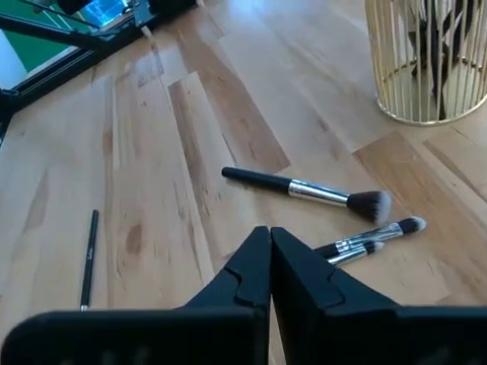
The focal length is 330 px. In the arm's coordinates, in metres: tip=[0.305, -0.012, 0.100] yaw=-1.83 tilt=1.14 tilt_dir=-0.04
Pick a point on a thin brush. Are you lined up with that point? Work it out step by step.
Thin brush: pixel (372, 246)
Spot straight below the gripper: (344, 334)
Offset right in the picture ≈ 0.028 m
Offset up in the picture ≈ 0.047 m
Picture right, in the arm's axes = (cos(yaw), sin(yaw)) = (cos(-1.83), sin(-1.83)) = (-0.256, -0.967)
Picture up, in the arm's axes = (-sin(yaw), cos(yaw)) = (0.967, -0.256)
Move = offset right × picture right + offset up × picture up = 0.028 × (-0.256, -0.967) + 0.047 × (0.967, -0.256) = (0.038, -0.039) m
New position = tip + move = (0.305, -0.012) + (0.038, -0.039) = (0.343, -0.051) m
Distance to move = √(0.038² + (-0.039)²) = 0.054 m
Lined up (within 0.02 m)? 0.054 ≥ 0.02, so no
